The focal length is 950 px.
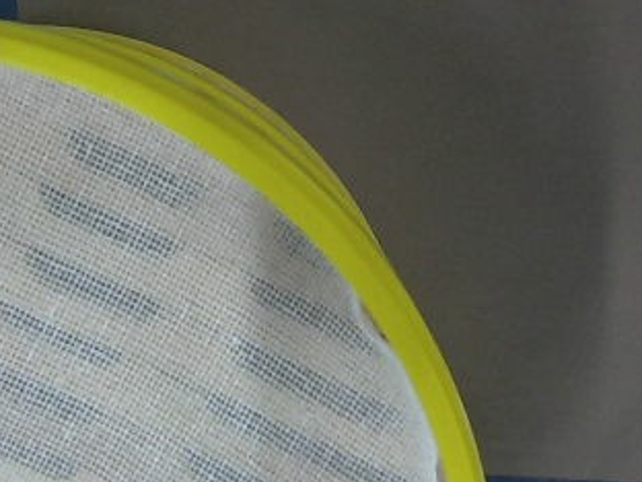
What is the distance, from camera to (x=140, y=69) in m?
0.175

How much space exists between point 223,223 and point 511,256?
12.4 centimetres

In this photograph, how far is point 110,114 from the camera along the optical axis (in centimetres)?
19.7

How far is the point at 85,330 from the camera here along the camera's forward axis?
0.210m

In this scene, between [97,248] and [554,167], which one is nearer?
[97,248]

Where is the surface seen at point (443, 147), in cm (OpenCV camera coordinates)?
(3.7, -2.9, 29.1)

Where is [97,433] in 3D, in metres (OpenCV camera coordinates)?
(-0.050, 0.043, 0.215)

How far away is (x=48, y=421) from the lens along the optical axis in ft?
0.702

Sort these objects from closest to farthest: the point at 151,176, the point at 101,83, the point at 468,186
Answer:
the point at 101,83
the point at 151,176
the point at 468,186

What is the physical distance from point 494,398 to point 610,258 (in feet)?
0.186

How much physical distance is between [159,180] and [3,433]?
68 mm

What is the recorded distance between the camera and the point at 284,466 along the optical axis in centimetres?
21.6

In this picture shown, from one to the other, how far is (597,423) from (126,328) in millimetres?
168

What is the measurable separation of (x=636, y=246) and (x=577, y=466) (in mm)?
73

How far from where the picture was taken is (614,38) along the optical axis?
287 mm

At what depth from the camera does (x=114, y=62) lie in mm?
170

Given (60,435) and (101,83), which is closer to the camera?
(101,83)

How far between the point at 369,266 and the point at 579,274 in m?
0.145

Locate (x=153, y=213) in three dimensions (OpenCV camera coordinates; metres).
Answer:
(-0.036, -0.006, 0.204)

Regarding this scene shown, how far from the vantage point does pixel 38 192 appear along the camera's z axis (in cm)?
20.2

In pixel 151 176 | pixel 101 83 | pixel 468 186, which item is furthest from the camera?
pixel 468 186

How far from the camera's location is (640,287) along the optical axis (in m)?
0.302

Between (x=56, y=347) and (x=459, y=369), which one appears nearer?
(x=56, y=347)
